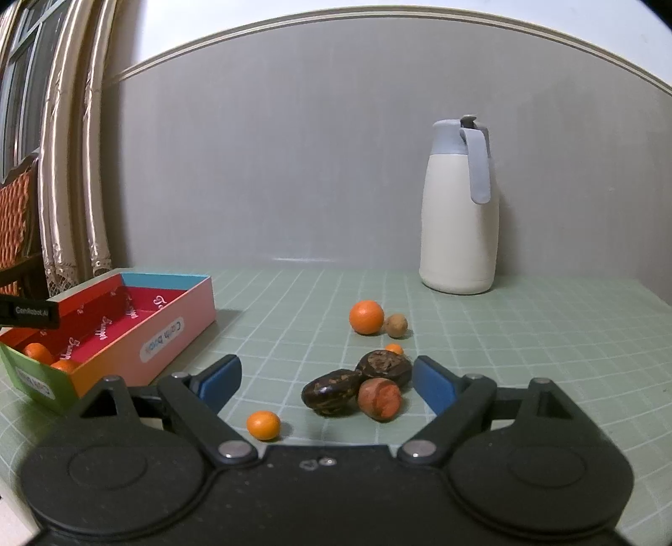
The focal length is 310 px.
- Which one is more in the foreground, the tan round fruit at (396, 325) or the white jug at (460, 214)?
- the tan round fruit
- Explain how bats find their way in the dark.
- Many bats use echolocation, making high-pitched calls and listening for the echoes.
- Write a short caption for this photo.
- Robot gripper facing fruit on a table
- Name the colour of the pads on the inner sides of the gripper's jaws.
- Dark blue
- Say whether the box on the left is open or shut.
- The box is open at the top.
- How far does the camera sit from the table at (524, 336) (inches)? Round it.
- ~13 inches
